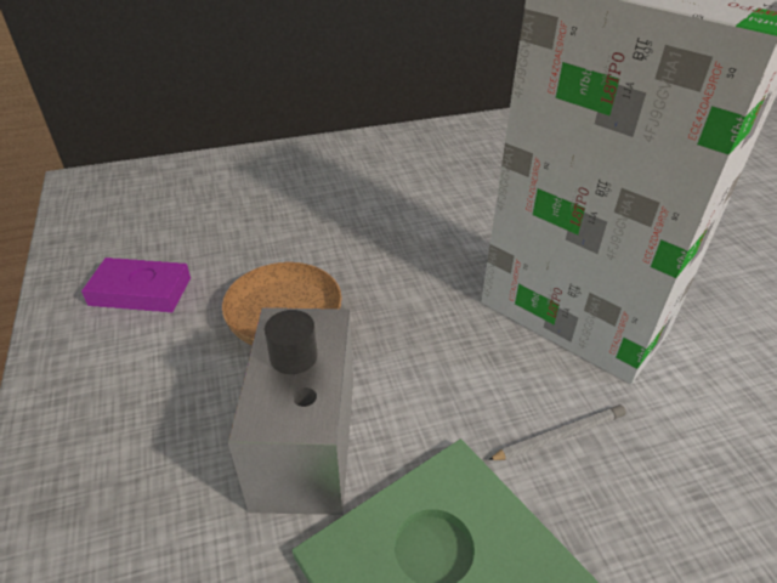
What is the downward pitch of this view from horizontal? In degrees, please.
42°.
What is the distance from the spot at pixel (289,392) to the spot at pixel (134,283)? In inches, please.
8.7 inches.
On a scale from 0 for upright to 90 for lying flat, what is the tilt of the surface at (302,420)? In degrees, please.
90°.
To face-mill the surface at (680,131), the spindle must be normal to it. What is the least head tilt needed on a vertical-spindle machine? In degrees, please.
90°.
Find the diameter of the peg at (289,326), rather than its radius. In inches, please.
1.1 inches.
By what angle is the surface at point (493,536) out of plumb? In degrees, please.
90°.
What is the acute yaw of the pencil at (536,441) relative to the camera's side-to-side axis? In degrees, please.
22°.
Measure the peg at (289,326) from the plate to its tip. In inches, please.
0.9 inches.
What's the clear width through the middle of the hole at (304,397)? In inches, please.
0.5 inches.
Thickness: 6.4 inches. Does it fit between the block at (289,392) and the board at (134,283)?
No.
